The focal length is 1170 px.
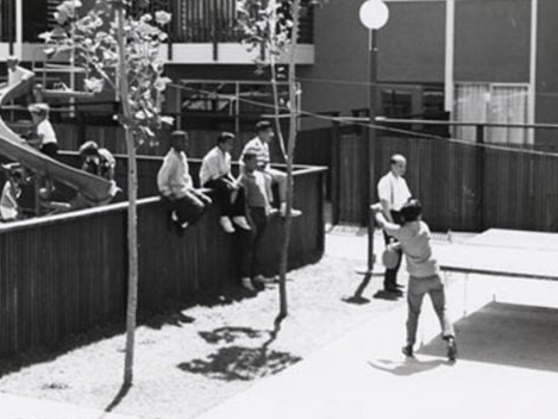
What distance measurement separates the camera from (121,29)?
11.5 m

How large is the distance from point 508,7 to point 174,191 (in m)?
12.2

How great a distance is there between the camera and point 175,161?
1499cm

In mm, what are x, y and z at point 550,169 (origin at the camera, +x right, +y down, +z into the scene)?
(4752, -698, 20665)

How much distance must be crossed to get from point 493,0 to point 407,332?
45.2 ft

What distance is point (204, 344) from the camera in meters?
13.3

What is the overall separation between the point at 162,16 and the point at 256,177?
4739mm

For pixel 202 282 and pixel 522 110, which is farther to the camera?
pixel 522 110

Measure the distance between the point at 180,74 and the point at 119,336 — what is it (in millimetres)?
16137

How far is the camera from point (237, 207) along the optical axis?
16056 mm

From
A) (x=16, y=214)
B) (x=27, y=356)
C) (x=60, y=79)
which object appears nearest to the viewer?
(x=27, y=356)

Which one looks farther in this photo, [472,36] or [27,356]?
[472,36]

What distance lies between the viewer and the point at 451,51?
25195 mm

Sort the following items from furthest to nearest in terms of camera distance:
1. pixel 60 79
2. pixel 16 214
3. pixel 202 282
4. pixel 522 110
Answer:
pixel 60 79 > pixel 522 110 > pixel 16 214 > pixel 202 282

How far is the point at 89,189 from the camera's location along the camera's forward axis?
16943 mm

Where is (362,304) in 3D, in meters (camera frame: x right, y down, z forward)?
(1.11, 1.26, 15.64)

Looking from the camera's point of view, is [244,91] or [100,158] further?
[244,91]

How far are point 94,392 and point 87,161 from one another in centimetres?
671

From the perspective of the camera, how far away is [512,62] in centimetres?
2448

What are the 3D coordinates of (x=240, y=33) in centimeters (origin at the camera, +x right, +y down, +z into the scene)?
(-85, -391, 2620)

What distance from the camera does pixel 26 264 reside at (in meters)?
12.2

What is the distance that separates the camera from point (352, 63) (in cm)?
2672

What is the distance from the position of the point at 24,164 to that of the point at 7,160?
10.8ft
